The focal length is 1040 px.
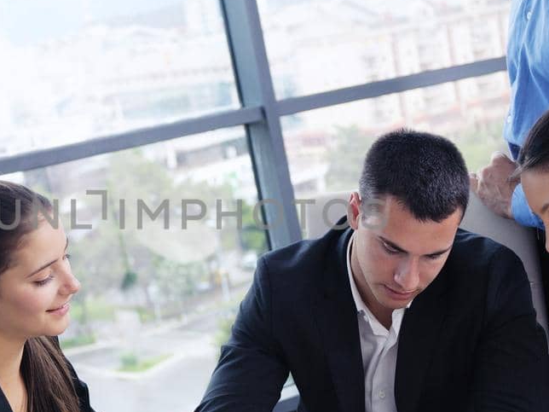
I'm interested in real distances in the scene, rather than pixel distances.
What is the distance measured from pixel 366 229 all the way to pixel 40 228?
2.05ft

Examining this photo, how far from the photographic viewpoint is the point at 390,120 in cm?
368

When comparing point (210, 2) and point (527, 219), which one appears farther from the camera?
point (210, 2)

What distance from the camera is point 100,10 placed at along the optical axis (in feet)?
10.9

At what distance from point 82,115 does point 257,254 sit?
2.58 feet

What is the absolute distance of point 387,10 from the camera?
12.1ft

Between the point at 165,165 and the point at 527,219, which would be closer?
the point at 527,219

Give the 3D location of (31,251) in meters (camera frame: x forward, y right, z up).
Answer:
(1.75, -0.42, -0.08)

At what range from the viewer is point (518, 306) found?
6.54 ft

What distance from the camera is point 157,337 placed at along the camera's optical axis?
342cm

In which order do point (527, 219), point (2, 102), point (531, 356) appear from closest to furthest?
1. point (531, 356)
2. point (527, 219)
3. point (2, 102)

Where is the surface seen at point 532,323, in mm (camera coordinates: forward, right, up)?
(1984, 478, -219)

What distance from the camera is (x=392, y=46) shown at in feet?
12.1

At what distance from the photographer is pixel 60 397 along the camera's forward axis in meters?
1.85

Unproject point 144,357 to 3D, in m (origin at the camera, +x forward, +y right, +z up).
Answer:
(3.40, -0.43, -0.50)

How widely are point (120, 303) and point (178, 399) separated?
39 cm

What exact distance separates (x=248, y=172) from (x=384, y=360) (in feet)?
5.18

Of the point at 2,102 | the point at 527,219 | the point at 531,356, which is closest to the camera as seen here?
the point at 531,356

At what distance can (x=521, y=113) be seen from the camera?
8.17 ft

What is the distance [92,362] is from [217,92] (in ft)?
3.23

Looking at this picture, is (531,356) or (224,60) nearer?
(531,356)

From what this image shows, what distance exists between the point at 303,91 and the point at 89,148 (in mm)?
798

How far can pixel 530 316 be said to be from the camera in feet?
6.52
